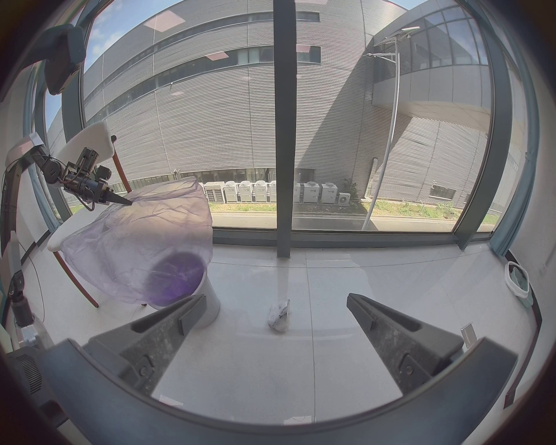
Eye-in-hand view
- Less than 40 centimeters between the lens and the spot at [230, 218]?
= No.
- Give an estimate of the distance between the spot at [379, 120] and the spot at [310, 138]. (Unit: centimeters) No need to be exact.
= 33
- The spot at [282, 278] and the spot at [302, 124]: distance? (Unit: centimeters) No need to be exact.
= 67
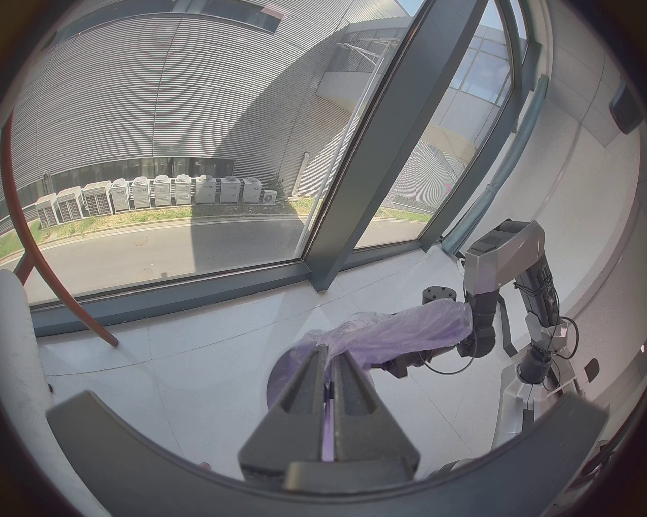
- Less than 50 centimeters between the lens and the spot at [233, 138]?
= Yes.
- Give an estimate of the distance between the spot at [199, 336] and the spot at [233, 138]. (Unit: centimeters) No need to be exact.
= 55
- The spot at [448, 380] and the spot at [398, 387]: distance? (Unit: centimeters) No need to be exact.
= 34
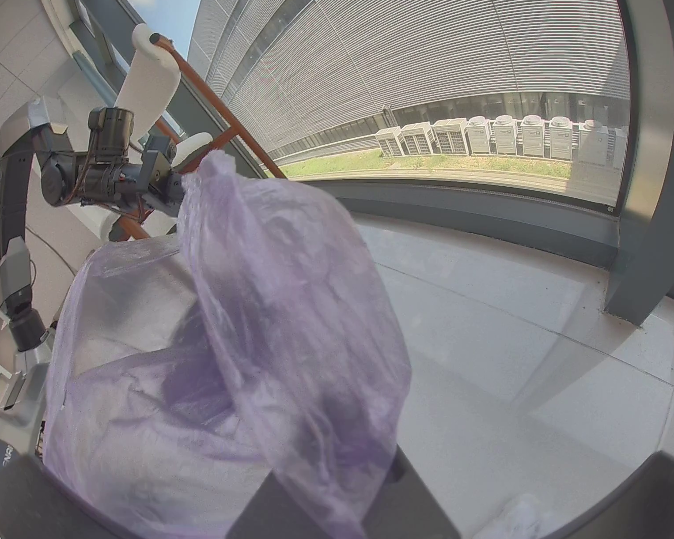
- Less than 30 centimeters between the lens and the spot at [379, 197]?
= No.
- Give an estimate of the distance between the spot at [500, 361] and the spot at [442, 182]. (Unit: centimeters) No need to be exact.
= 38
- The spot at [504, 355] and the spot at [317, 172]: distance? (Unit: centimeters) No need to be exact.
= 82
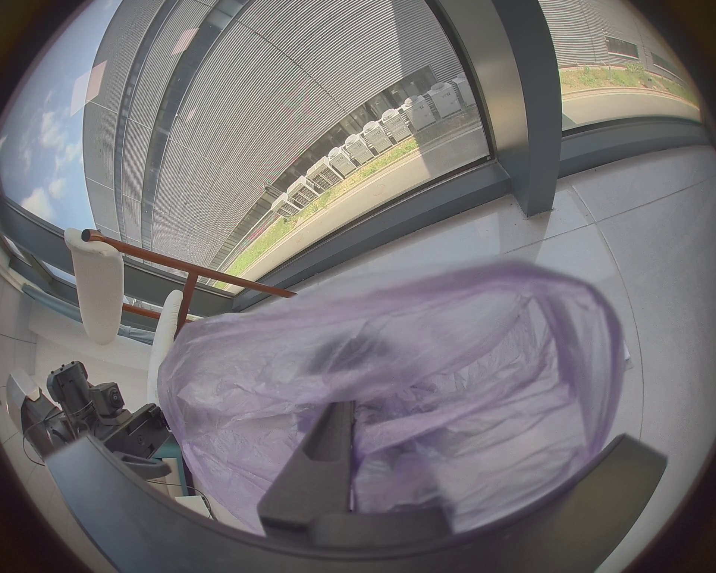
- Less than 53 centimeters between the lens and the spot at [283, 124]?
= Yes.
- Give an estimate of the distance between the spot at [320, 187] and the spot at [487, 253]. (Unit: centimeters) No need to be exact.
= 43
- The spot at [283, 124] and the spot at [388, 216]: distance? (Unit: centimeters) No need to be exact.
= 33
